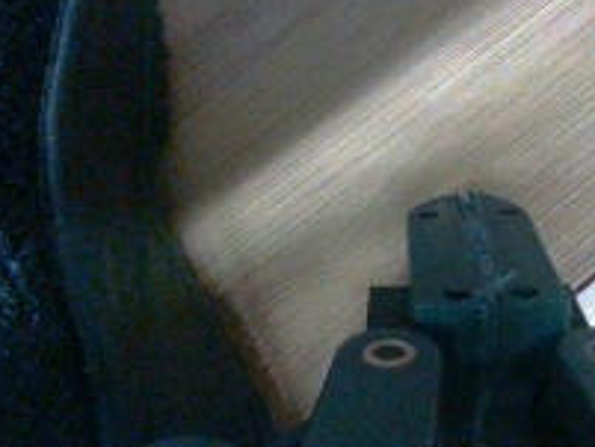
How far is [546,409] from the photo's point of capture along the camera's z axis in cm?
7.0

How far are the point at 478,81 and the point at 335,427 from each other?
0.285 ft

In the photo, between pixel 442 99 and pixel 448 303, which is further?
pixel 442 99

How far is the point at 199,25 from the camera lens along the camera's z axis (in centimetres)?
15.9

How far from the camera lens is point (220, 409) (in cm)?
9.7

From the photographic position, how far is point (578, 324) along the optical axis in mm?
79

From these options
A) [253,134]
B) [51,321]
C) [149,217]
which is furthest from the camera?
[253,134]

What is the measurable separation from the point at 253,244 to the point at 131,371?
0.044 metres

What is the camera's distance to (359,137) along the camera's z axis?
0.430 feet

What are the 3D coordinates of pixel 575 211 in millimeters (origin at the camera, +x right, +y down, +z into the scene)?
(50, -2, 109)

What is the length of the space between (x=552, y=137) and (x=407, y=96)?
31 mm

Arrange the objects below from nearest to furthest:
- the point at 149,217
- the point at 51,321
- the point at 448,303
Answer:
the point at 448,303 < the point at 51,321 < the point at 149,217

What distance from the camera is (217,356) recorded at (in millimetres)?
108

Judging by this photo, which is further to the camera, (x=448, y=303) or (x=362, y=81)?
(x=362, y=81)

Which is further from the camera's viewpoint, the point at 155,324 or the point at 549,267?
the point at 155,324

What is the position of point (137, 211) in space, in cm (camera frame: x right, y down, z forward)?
(-2.6, -0.2, 11.5)

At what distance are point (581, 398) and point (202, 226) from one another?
0.298 ft

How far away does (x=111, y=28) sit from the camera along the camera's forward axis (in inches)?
5.44

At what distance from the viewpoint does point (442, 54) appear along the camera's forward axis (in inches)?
5.15

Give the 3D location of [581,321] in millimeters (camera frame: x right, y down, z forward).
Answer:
(37, 13, 80)

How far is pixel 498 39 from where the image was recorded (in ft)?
0.418

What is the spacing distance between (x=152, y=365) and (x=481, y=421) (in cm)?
4.7
